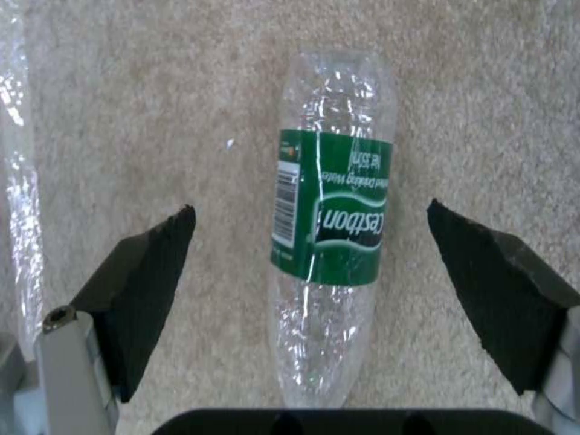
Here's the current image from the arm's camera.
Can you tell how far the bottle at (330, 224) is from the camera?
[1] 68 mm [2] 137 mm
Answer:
[2] 137 mm
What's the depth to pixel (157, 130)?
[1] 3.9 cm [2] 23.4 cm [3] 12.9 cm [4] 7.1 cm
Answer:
[2] 23.4 cm
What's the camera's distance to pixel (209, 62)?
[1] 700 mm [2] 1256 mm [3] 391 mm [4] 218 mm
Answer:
[4] 218 mm
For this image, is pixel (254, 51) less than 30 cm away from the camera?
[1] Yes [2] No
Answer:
[1] Yes
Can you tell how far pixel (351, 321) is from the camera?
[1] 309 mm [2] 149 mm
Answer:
[2] 149 mm
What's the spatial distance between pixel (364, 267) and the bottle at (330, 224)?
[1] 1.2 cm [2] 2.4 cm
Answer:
[2] 2.4 cm
